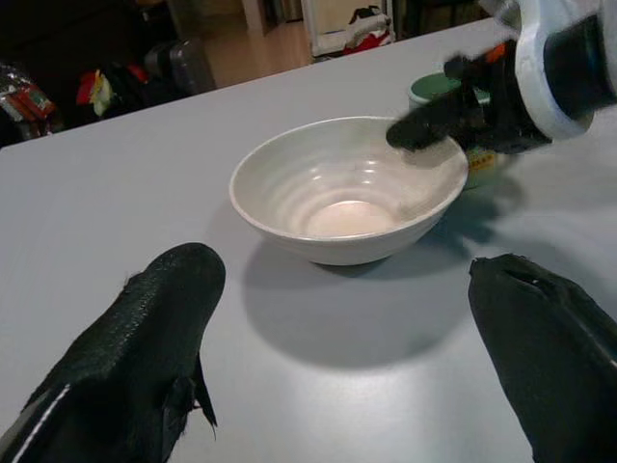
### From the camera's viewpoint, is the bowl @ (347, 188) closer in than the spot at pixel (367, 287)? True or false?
false

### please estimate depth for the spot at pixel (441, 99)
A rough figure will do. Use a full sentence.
The range from the camera to the spot at pixel (441, 99) is 25 cm.

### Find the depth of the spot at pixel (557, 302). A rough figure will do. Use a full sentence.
The camera sees the spot at pixel (557, 302) at a depth of 7 cm.

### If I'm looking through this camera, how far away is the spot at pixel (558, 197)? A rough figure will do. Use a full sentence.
The depth of the spot at pixel (558, 197) is 31 cm.

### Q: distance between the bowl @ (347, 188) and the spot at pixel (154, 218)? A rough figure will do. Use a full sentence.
Measured point to point, the bowl @ (347, 188) and the spot at pixel (154, 218) are 18 cm apart.

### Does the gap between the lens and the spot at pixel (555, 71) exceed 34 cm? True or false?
false

